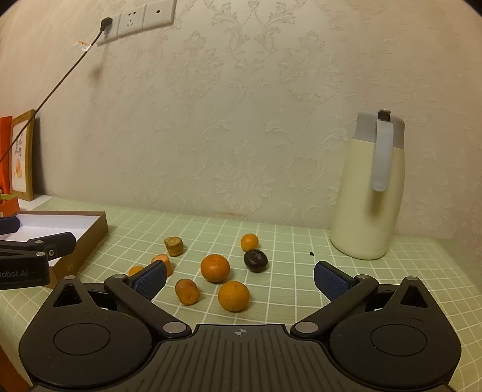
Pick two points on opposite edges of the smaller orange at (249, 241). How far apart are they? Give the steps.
True size: about 3.4 cm
Edges: (240, 244), (258, 239)
Size in the image = sqrt((258 - 240)^2 + (244 - 239)^2) = 19 px
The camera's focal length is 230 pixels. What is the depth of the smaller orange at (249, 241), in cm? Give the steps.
Depth = focal length * true size / size in the image = 230 * 3.4 / 19 = 41.2 cm
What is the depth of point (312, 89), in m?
0.427
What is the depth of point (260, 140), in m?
0.489
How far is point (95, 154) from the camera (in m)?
0.571
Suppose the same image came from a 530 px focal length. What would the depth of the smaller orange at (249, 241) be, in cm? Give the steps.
Depth = focal length * true size / size in the image = 530 * 3.4 / 19 = 94.8 cm
